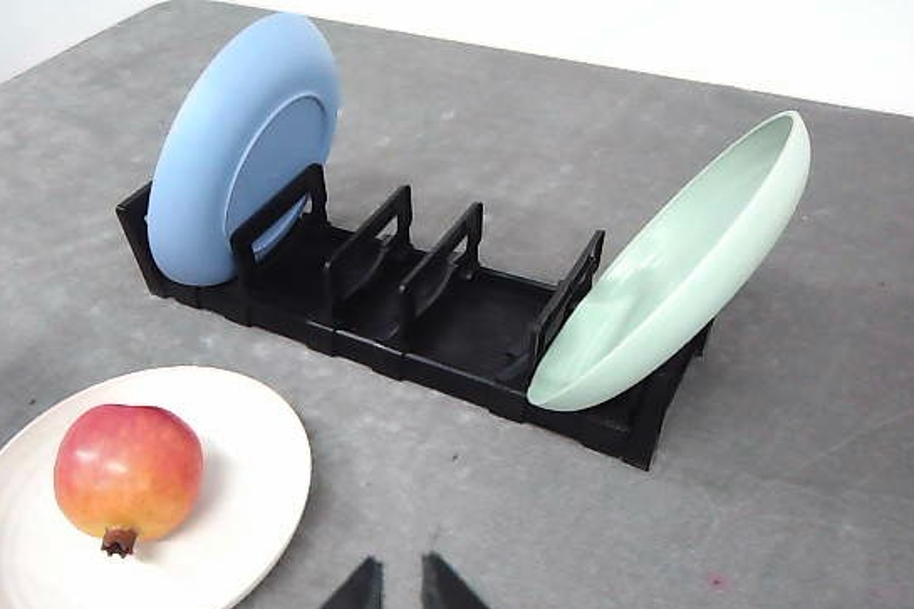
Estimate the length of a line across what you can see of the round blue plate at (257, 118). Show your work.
Actual span ~ 17.9 cm
Edges: (153, 254), (324, 41)
Apparent span = sqrt((324 - 153)**2 + (254 - 41)**2) = 273 px
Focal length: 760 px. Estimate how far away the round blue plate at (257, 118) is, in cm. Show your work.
Depth = focal length * actual span / apparent span = 760 * 17.9 / 273 = 49.8 cm
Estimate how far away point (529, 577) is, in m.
0.406
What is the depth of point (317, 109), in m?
0.522
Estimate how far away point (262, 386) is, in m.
0.485
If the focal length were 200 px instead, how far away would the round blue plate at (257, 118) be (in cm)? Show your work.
Depth = focal length * actual span / apparent span = 200 * 17.9 / 273 = 13.1 cm
